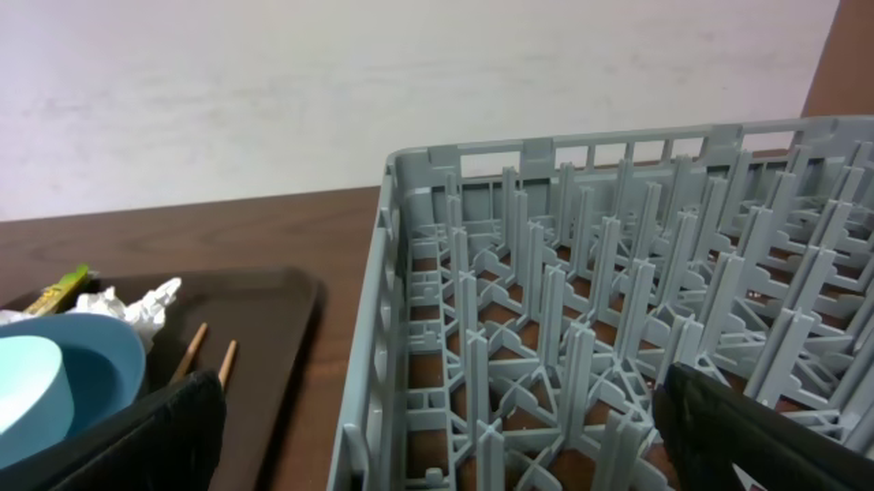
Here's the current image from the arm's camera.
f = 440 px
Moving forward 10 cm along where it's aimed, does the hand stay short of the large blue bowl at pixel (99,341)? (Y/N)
Y.
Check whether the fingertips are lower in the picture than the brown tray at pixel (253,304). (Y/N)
Y.
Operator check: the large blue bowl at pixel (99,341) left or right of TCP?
Left.
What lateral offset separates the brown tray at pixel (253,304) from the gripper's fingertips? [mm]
163 mm left.
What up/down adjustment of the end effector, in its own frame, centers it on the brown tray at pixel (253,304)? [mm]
144 mm down.
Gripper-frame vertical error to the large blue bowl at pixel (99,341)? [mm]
126 mm down.
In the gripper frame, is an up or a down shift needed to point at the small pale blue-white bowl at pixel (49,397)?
Down.
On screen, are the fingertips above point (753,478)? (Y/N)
Y.
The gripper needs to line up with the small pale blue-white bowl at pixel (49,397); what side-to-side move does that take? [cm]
23.0 cm left.
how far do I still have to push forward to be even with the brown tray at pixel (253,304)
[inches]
Around 10.4 in.
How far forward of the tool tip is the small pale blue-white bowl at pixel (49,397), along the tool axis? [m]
Around 0.127 m.
